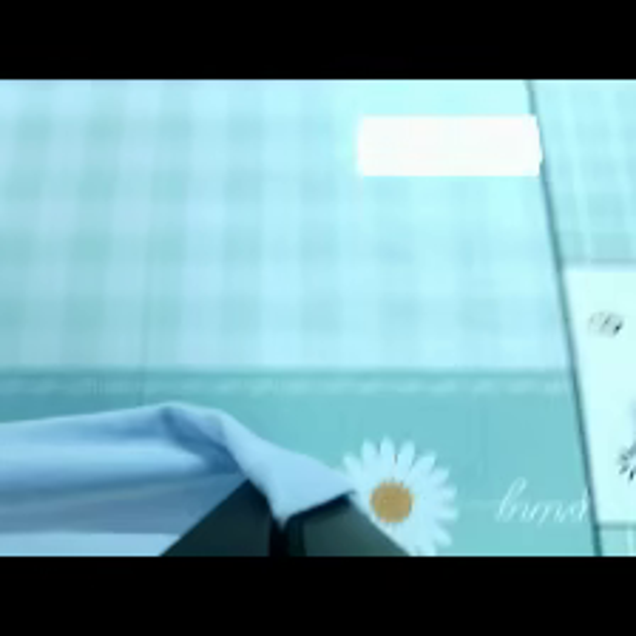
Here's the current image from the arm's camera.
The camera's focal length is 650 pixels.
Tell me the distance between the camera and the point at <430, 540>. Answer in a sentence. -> From the viewpoint of this photo, the point at <430, 540> is 23.2 inches away.
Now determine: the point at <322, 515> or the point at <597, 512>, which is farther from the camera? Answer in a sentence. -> Comparing how far the point at <322, 515> and the point at <597, 512> are from the camera, the farther is the point at <597, 512>.
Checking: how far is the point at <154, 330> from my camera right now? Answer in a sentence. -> The estimated depth of the point at <154, 330> from the camera is 26.2 inches.
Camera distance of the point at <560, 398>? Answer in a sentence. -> The camera is separated from the point at <560, 398> by 25.1 inches.
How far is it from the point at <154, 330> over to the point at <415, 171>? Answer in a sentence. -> The point at <415, 171> lies at a distance from the point at <154, 330> of about 13.2 inches.
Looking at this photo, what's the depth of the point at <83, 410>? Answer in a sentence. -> From the look of it, the point at <83, 410> is 25.0 inches from the camera.
